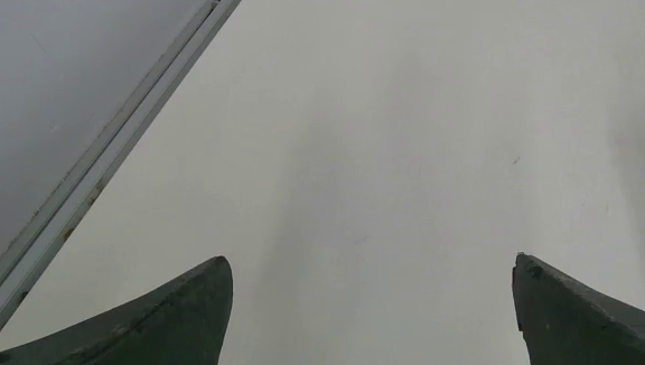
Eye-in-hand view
Question: Is the point at <6, 18> further back in the scene than the point at <240, 339>? Write 1 for yes and 0 for no.
Answer: 1

Question: Which one is less deep in the scene, the point at <215, 359> or the point at <20, 57>?
Answer: the point at <215, 359>

Question: closer to camera: the point at <410, 47> or the point at <54, 343>?
Answer: the point at <54, 343>

Question: Please tell me the depth of the point at <521, 136> as seen from the camera.
Answer: 31.4cm

Question: How far apart are the point at <410, 47> and the point at <20, 57> in real space, point to point?
Answer: 25.8cm

